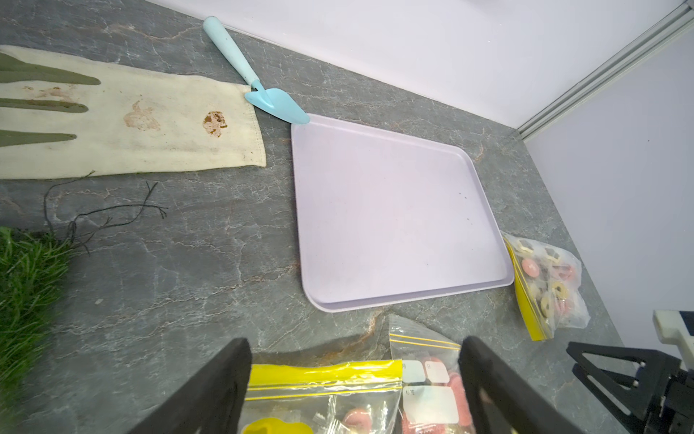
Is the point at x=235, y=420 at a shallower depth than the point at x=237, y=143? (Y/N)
Y
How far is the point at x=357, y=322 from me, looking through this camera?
28.8 cm
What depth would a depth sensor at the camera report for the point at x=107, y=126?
25.0 cm
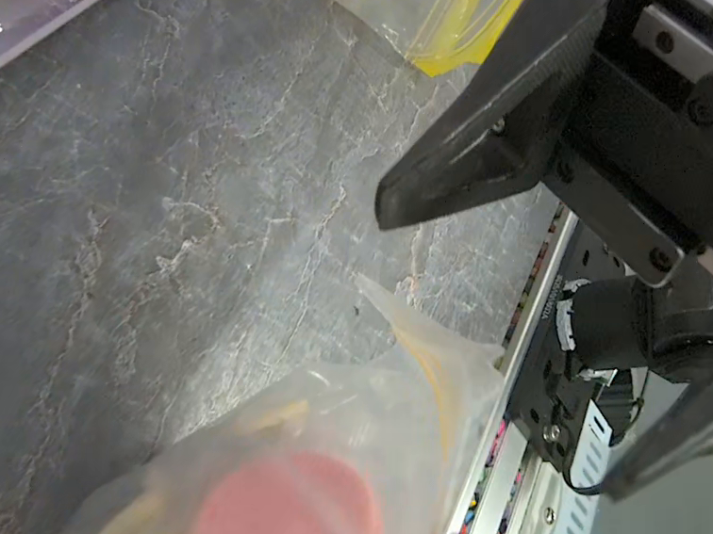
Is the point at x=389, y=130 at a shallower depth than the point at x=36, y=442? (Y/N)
N
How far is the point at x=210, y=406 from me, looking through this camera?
28.9 cm
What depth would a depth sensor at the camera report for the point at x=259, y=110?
32.9 cm
